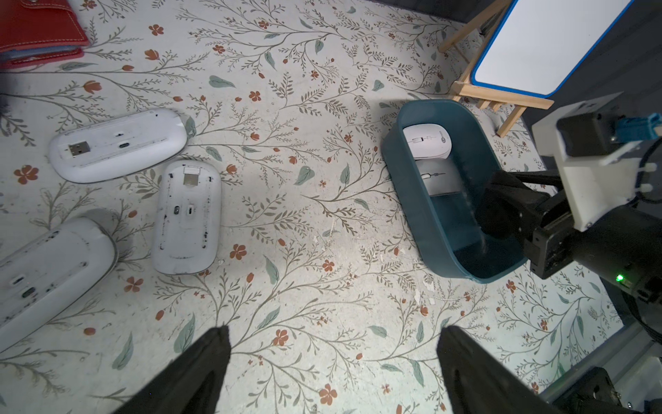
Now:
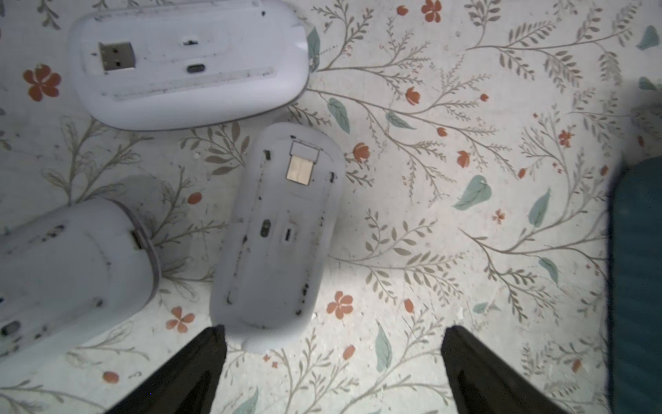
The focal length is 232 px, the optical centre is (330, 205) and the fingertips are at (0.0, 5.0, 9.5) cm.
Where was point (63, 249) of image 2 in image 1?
[59, 242]
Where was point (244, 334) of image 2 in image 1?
[173, 263]
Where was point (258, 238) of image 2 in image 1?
[172, 215]
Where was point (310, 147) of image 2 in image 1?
[194, 167]
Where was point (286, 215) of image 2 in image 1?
[187, 201]
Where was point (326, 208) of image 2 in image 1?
[210, 194]
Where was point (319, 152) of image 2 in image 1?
[200, 169]
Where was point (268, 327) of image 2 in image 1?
[187, 257]
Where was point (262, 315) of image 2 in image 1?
[182, 252]
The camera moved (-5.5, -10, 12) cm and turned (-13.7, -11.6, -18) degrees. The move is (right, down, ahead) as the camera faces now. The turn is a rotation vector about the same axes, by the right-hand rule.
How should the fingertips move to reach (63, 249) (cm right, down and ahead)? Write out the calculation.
In image 1: (59, 242)
Lens distortion: small
Corrected for the turn = (59, 242) rotated by (13.7, 11.6, 18) degrees = (153, 119)
Shift in y = 119 − 249 = -130 px
Pixels from centre = 119 − 205 = -86 px
Depth = (focal length × move down − pixels from centre × move ahead) / shift = (232 × (-10) − (-86) × 12) / (-130) = (-2320 − (-1032)) / (-130) = -1288 / (-130) = 9.9 cm
Right of the camera = (x − centre x) × depth / focal length = (63 − 330) × 9.9 / 232 = -11.4 cm
Down from the camera = (y − centre y) × depth / focal length = (249 − 205) × 9.9 / 232 = 1.9 cm
Offset = (right, down, depth) − fingertips = (-11.4, 1.9, 9.9) − (0.0, 5.0, 9.5) = (-11.4, -3.1, 0.4) cm
Would the fingertips close on that exact spot? no
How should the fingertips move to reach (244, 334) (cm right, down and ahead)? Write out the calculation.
In image 1: (173, 263)
Lens distortion: small
Corrected for the turn = (173, 263) rotated by (13.7, 11.6, 18) degrees = (234, 166)
Shift in y = 166 − 334 = -168 px
Pixels from centre = 166 − 205 = -39 px
Depth = (focal length × move down − pixels from centre × move ahead) / shift = (232 × (-10) − (-39) × 12) / (-168) = (-2320 − (-468)) / (-168) = -1852 / (-168) = 11.0 cm
Right of the camera ≈ -4.1 cm
Down from the camera ≈ 5.7 cm
Offset = (right, down, depth) − fingertips = (-4.1, 5.7, 11.0) − (0.0, 5.0, 9.5) = (-4.1, 0.7, 1.5) cm
Would the fingertips close on that exact spot? maybe
